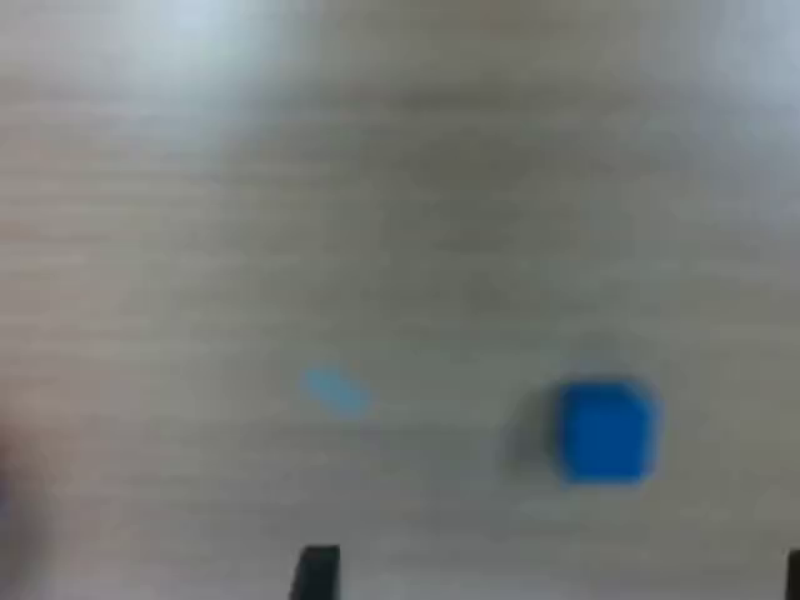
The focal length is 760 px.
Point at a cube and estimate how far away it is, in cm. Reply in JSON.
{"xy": [606, 415], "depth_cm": 24.2}
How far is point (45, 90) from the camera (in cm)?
24.8
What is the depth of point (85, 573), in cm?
27.9
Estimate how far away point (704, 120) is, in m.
0.252
